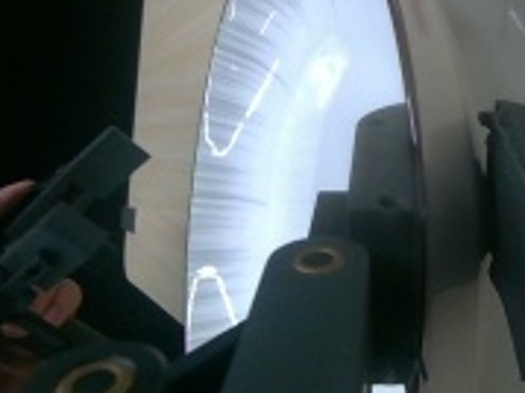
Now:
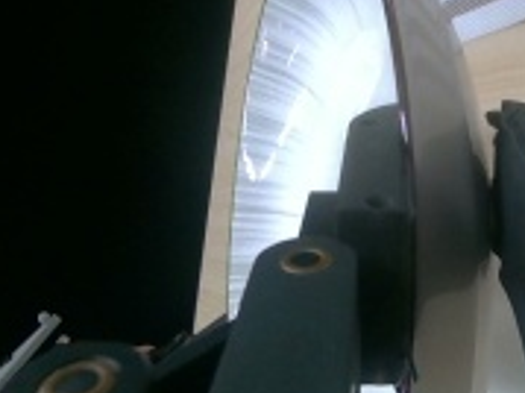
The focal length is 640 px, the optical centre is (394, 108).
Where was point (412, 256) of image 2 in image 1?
on the gripper
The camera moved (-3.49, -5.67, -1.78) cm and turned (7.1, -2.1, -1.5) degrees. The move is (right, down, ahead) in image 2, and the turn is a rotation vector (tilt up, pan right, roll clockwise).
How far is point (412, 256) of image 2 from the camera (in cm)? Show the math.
Match in image 1: it moves with the camera, so can't triangulate
Depth ≈ 7.8 cm
